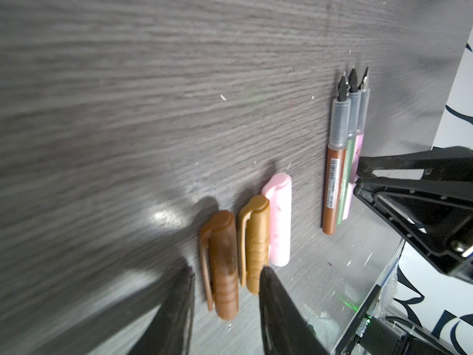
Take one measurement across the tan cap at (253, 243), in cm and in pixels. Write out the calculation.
Actual size ≈ 5.6 cm
Edges: (252, 293), (254, 196)
Apparent size = √((254 − 252)² + (293 − 196)²) = 97 px
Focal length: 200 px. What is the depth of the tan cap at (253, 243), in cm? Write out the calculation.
Depth = focal length × actual size ÷ apparent size = 200 × 5.6 ÷ 97 = 11.5 cm
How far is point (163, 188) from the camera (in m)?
0.077
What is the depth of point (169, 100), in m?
0.069
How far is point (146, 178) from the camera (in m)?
0.072
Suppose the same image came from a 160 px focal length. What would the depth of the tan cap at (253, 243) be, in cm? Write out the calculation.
Depth = focal length × actual size ÷ apparent size = 160 × 5.6 ÷ 97 = 9.2 cm
